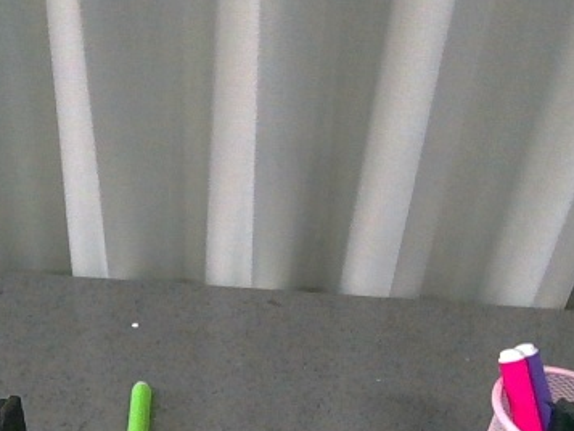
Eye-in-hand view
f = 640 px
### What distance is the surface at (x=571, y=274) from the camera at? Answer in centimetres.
68.7 cm

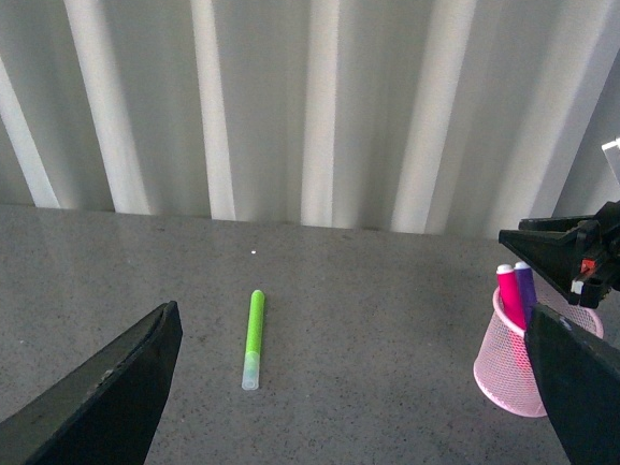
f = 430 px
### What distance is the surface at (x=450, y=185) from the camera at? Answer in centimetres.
63.5 cm

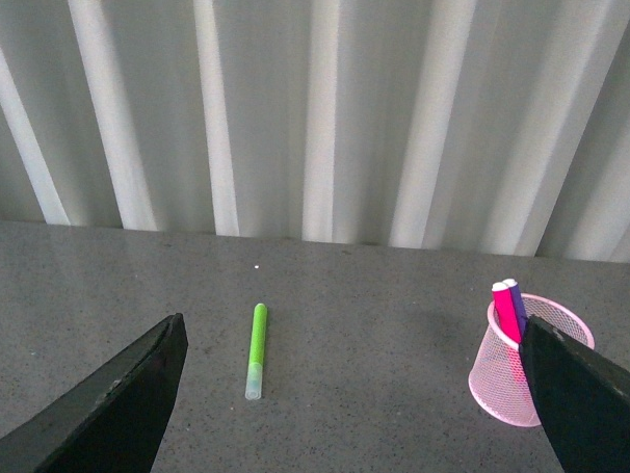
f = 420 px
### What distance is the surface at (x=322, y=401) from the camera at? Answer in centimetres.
40.9 cm

